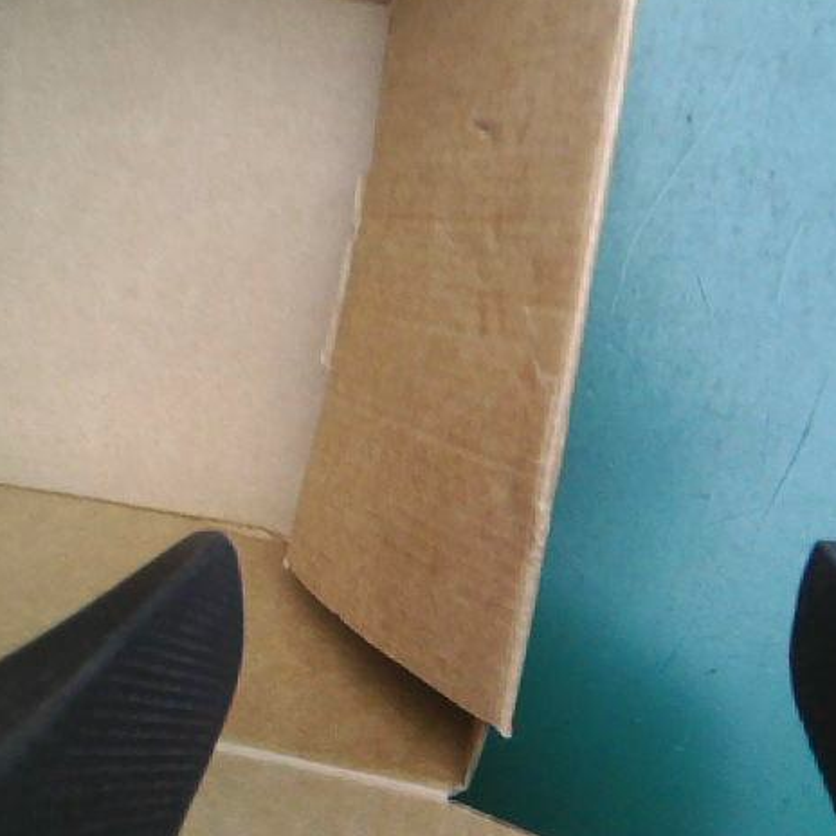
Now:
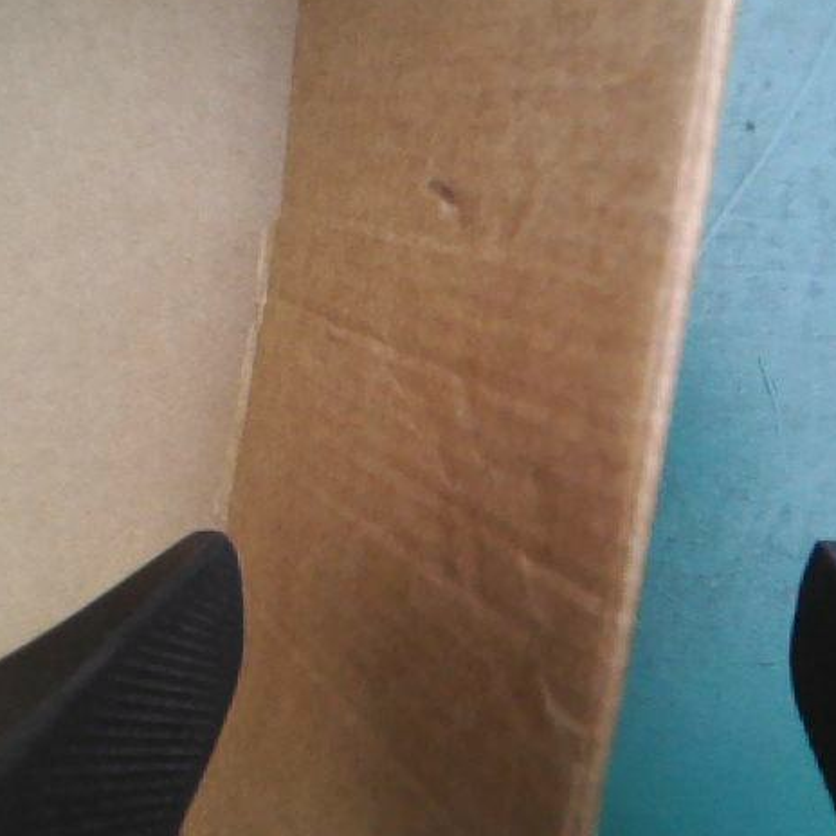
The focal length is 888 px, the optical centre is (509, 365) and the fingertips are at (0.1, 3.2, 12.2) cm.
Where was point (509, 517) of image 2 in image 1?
[519, 289]
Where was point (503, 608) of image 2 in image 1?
[514, 336]
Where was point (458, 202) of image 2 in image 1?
[490, 129]
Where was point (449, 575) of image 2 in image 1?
[483, 333]
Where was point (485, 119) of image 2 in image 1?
[507, 81]
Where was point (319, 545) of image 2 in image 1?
[398, 351]
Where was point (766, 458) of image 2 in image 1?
[704, 347]
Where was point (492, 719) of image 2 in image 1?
[506, 394]
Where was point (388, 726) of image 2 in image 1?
[445, 430]
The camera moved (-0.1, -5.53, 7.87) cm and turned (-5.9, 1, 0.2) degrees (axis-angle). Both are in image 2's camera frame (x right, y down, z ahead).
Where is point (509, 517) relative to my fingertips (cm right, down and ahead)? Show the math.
Same point in image 1: (519, 289)
Lens distortion: small
Corrected for the turn = (519, 289) rotated by (5.9, -1, -0.2) degrees = (503, 196)
Parallax in y = 196 - 517 = -321 px
Pixels from centre = 196 - 365 = -169 px
Depth = (focal length * move down - pixels from centre * move ahead) / parallax = (888 * (-5.53) - (-169) * 7.87) / (-321) = (-4910.64 - (-1330.03)) / (-321) = -3580.61 / (-321) = 11.2 cm
Right of the camera = (x - centre x) * depth / focal length = (509 - 509) * 11.2 / 888 = 0.0 cm
Down from the camera = (y - centre y) * depth / focal length = (517 - 365) * 11.2 / 888 = 1.9 cm
Offset = (right, down, depth) - fingertips = (0.0, 1.9, 11.2) - (0.1, 3.2, 12.2) = (-0.1, -1.3, -1.0) cm
Between the fingers? maybe
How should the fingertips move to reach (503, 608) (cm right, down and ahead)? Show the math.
Same point in image 1: (514, 336)
Lens distortion: small
Corrected for the turn = (514, 336) rotated by (5.9, -1, -0.2) degrees = (498, 244)
Parallax in y = 244 - 608 = -364 px
Pixels from centre = 244 - 365 = -121 px
Depth = (focal length * move down - pixels from centre * move ahead) / parallax = (888 * (-5.53) - (-121) * 7.87) / (-364) = (-4910.64 - (-952.27)) / (-364) = -3958.37 / (-364) = 10.9 cm
Right of the camera = (x - centre x) * depth / focal length = (503 - 509) * 10.9 / 888 = -0.1 cm
Down from the camera = (y - centre y) * depth / focal length = (608 - 365) * 10.9 / 888 = 3.0 cm
Offset = (right, down, depth) - fingertips = (-0.1, 3.0, 10.9) - (0.1, 3.2, 12.2) = (-0.2, -0.2, -1.3) cm
Between the fingers? yes
